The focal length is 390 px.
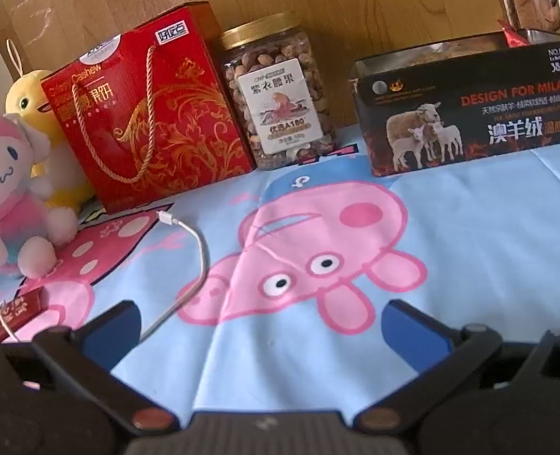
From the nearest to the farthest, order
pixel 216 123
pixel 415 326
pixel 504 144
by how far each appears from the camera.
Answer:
pixel 415 326 → pixel 504 144 → pixel 216 123

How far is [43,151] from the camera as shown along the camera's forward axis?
1.324 ft

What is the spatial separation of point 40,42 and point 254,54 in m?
0.384

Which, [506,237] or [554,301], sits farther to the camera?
[506,237]

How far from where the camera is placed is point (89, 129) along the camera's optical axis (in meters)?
0.392

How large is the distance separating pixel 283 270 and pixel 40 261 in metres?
0.282

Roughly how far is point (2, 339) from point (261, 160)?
317 millimetres

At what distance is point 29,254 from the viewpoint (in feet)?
1.141

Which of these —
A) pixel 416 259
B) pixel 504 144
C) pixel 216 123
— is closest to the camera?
pixel 416 259

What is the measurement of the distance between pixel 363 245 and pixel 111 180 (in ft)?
1.065

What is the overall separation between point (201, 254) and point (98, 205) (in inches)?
11.47

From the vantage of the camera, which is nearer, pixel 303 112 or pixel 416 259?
pixel 416 259

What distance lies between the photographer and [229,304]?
0.227 metres

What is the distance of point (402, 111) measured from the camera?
26.8cm

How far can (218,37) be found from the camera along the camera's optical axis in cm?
35.0

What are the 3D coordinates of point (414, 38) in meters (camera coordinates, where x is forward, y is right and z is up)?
(0.434, 0.176, 0.243)

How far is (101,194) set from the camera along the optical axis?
0.439 meters

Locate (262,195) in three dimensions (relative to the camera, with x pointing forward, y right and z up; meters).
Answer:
(0.341, -0.015, 0.028)

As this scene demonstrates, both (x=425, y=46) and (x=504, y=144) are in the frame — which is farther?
(x=425, y=46)

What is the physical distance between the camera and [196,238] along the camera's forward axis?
1.027ft

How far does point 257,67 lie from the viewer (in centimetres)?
34.7

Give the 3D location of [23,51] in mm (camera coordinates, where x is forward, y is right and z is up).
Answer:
(465, -408, 278)

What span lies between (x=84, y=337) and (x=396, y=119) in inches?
10.05
